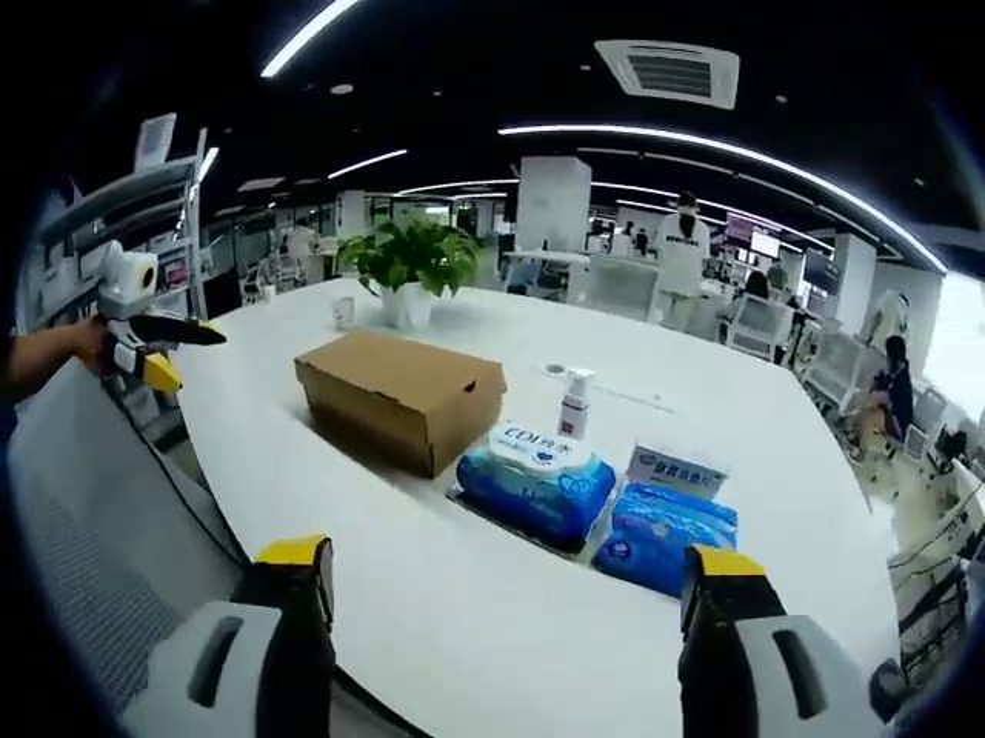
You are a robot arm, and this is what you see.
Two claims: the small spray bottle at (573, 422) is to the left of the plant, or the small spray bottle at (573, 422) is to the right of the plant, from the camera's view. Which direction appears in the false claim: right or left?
left
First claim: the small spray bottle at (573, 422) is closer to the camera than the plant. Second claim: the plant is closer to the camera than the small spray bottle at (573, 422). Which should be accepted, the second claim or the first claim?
the first claim
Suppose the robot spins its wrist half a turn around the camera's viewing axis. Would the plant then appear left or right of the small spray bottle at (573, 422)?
right
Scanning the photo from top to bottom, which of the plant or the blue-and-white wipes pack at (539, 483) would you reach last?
the blue-and-white wipes pack
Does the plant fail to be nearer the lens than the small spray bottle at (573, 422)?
yes
